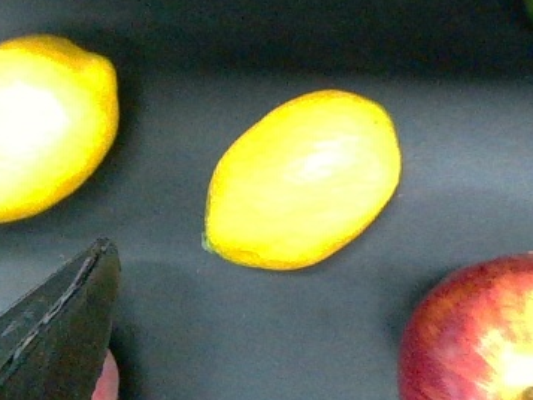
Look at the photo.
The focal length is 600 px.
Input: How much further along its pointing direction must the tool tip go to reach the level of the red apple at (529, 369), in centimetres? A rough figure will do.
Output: 4
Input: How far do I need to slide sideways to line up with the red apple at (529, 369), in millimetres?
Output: 56 to the right
